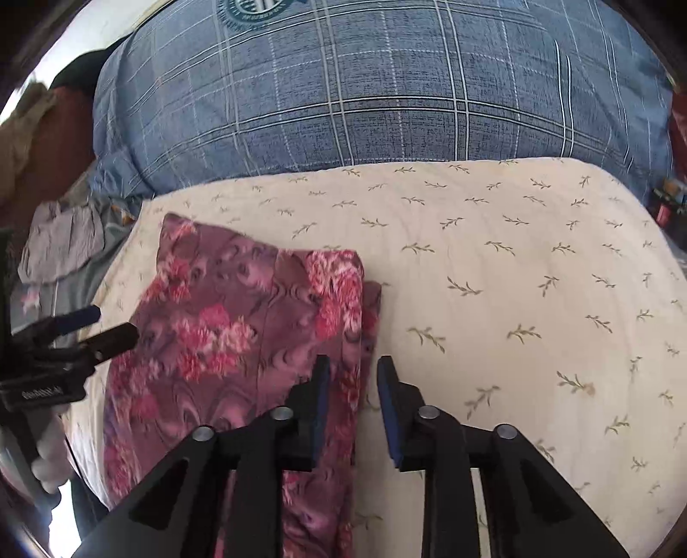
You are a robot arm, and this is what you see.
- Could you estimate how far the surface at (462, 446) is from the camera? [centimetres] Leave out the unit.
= 6.1
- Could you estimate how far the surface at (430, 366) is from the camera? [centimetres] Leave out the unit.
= 14.7
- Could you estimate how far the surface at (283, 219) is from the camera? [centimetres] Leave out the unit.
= 26.8
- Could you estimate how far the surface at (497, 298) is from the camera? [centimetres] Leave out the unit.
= 16.1
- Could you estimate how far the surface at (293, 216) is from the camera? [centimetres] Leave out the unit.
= 26.9
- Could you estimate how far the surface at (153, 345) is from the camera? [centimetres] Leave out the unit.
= 14.9
